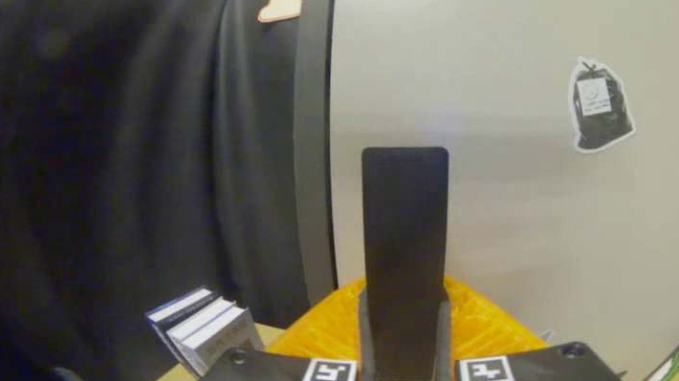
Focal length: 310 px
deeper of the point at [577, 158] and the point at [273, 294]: The point at [273, 294].
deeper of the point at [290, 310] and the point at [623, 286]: The point at [290, 310].
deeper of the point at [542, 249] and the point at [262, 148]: The point at [262, 148].
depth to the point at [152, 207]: 68 centimeters.
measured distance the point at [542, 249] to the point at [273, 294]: 81 centimeters.
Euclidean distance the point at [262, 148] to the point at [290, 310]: 51 centimeters.
